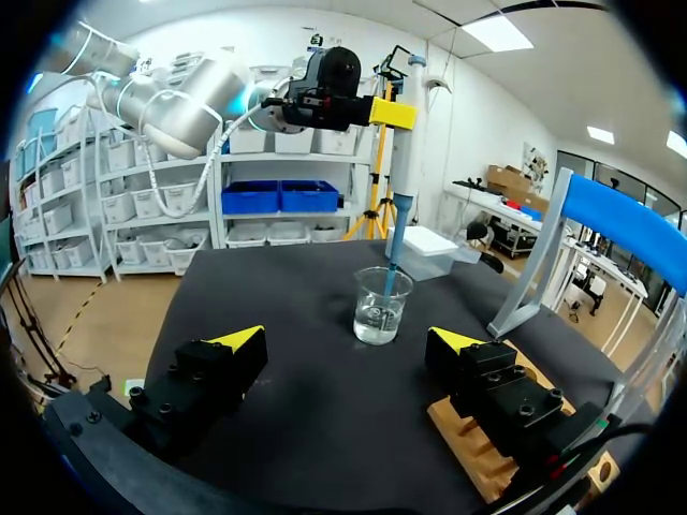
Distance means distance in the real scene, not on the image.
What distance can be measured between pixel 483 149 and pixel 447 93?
0.997 metres

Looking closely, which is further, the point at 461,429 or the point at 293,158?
the point at 293,158

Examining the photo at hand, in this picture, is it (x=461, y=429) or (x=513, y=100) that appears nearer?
(x=461, y=429)

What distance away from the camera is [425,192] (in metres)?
2.545

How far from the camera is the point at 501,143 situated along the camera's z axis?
2.641m

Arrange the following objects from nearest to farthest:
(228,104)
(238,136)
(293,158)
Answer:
(228,104)
(238,136)
(293,158)

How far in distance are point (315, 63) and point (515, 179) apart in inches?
141.66

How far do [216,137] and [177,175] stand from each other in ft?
2.560

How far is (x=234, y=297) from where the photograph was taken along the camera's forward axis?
0.324 meters

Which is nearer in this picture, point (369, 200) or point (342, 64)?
point (342, 64)

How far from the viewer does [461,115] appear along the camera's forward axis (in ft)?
7.417

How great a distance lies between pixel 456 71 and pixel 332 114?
3.127 metres

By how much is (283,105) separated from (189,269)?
0.353 m

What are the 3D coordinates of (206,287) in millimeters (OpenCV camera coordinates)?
(-246, 64, 336)

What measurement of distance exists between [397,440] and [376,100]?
31.2 centimetres

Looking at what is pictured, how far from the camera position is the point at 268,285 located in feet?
1.205

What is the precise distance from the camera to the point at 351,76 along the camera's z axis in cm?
21.8

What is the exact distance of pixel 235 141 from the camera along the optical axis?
123.8cm

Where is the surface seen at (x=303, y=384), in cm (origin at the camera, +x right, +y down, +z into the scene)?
(-4.7, 14.2, 20.5)

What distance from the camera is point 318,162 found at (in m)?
2.034

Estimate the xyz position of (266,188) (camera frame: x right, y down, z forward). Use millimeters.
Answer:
(-720, -549, 1869)

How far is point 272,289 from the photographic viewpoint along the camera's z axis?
35.9 centimetres

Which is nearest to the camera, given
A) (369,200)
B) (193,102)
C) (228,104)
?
(193,102)
